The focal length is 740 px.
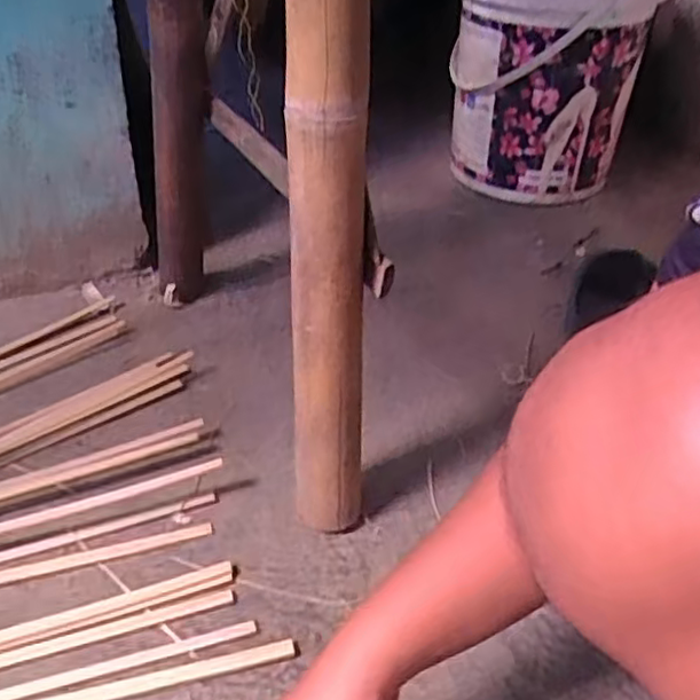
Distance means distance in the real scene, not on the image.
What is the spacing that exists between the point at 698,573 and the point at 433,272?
2.708 ft

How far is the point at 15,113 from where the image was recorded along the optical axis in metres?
0.838

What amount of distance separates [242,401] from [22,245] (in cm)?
38.5

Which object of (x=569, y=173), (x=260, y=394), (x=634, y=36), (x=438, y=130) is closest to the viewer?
(x=260, y=394)

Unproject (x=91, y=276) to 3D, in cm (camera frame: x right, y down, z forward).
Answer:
(-36.2, -10.2, 100.0)

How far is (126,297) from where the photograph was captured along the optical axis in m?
1.031

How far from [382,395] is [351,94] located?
0.446 metres

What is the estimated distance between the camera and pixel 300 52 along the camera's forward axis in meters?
0.465

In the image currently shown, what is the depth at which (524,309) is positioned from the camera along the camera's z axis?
3.405ft

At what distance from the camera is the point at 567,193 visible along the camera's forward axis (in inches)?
49.34

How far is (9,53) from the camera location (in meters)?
0.796

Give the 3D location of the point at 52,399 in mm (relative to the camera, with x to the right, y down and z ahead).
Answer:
(-352, 58, 850)

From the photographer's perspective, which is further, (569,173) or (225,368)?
(569,173)

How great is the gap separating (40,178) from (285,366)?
0.394 m

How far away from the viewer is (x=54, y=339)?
0.897 meters

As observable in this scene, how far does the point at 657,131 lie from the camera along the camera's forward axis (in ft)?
5.200

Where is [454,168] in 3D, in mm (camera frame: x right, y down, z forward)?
(187, -328, 1332)

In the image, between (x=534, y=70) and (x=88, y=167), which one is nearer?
(x=88, y=167)

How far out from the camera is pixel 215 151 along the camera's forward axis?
995 millimetres

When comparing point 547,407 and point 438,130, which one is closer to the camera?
point 547,407

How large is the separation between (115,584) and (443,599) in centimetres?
34.6

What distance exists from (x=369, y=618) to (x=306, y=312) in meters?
0.234

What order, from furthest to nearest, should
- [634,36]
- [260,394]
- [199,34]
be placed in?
[634,36] → [260,394] → [199,34]
